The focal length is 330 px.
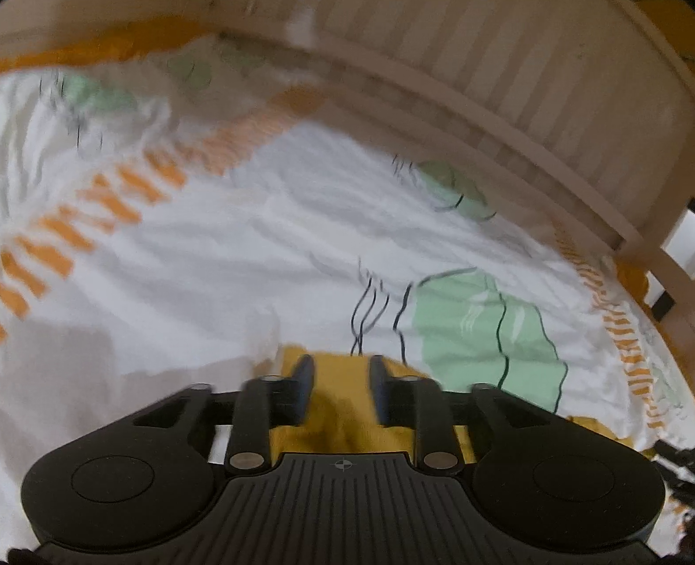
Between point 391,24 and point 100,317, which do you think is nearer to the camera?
point 100,317

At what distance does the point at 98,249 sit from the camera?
0.649ft

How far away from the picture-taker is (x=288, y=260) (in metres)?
0.29

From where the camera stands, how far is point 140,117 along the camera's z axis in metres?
0.35

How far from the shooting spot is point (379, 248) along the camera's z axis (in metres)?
0.35

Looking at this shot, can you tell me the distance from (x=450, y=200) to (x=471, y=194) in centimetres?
11.4

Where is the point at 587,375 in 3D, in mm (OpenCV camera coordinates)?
(316, 120, 333)

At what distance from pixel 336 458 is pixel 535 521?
4.3cm

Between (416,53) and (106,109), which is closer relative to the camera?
(106,109)

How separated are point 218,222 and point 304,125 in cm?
41.1

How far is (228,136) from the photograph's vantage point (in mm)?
453

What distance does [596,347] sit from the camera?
411 mm

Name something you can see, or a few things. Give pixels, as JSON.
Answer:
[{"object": "mustard-yellow garment", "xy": [342, 413]}]

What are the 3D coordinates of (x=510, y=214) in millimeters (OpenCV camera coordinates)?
(400, -169, 723)

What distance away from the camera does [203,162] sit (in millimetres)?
362

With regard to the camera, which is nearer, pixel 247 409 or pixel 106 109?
pixel 247 409

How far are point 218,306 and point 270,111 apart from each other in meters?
0.53

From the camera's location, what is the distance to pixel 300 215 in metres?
0.34
